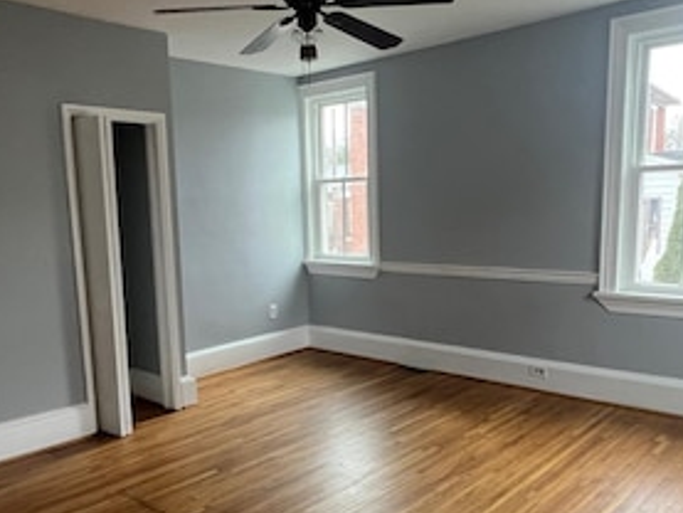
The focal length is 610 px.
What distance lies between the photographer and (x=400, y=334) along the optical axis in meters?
5.38

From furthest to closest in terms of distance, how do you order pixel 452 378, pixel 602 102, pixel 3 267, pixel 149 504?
pixel 452 378 → pixel 602 102 → pixel 3 267 → pixel 149 504

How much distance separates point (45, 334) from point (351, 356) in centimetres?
286

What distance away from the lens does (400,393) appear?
4555 mm

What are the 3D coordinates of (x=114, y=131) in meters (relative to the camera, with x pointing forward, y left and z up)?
(4.39, 1.64, 0.87)

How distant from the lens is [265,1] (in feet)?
12.3

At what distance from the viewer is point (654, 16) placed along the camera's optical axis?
3870mm

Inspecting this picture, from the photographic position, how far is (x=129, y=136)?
4266 mm

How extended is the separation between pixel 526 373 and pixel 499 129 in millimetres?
1835

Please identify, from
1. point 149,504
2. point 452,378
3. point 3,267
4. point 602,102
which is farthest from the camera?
point 452,378

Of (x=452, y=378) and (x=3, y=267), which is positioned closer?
(x=3, y=267)

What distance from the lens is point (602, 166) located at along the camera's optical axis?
4.14 m

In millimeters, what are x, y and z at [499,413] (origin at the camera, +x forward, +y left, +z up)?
(4060, -1057, -1080)

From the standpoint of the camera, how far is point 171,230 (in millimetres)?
4161

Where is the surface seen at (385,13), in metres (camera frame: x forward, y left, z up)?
(4.14, -0.28, 1.56)

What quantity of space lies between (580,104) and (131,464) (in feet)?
12.0

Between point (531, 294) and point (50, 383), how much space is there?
337 centimetres

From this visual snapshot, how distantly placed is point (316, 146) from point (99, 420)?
324 centimetres

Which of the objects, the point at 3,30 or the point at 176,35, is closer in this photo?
the point at 3,30

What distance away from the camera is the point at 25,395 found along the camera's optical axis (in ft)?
11.5

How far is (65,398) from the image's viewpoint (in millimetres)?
3692

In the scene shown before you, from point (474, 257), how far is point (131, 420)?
2818 millimetres

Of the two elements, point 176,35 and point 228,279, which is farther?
point 228,279
